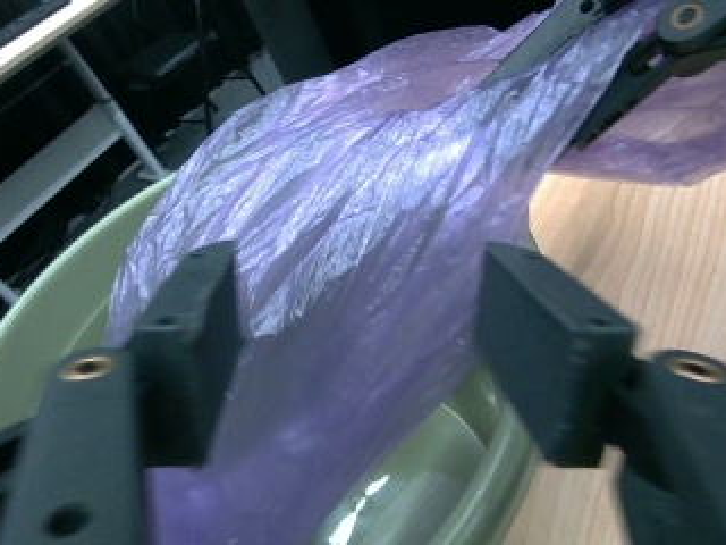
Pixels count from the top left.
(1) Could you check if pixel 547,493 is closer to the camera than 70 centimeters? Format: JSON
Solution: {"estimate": true}
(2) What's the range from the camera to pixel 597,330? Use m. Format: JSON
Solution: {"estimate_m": 0.073}
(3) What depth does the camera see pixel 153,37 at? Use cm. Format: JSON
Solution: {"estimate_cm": 199.8}
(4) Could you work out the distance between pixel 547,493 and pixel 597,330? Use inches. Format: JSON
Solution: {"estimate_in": 9.8}
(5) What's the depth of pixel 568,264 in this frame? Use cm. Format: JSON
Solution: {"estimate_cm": 38.0}
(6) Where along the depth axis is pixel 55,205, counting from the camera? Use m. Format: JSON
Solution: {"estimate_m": 1.906}
